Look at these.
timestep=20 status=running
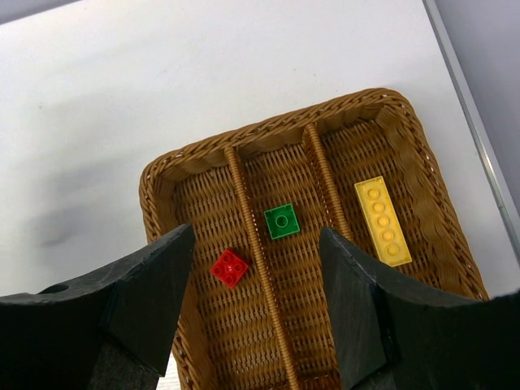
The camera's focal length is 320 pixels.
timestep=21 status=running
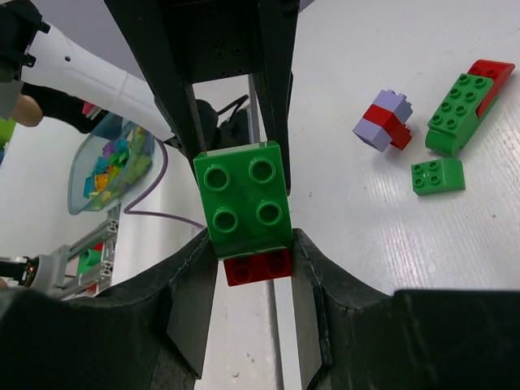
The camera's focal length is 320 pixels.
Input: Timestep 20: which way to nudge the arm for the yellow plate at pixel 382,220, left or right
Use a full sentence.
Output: To reach the yellow plate at pixel 382,220, the hand has to go right.
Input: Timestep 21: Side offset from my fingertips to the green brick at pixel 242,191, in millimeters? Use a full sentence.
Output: For the fingers to line up with the green brick at pixel 242,191, the hand should shift 4 millimeters left.
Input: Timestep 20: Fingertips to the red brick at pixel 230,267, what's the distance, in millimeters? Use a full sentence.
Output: The distance from the fingertips to the red brick at pixel 230,267 is 202 millimeters.
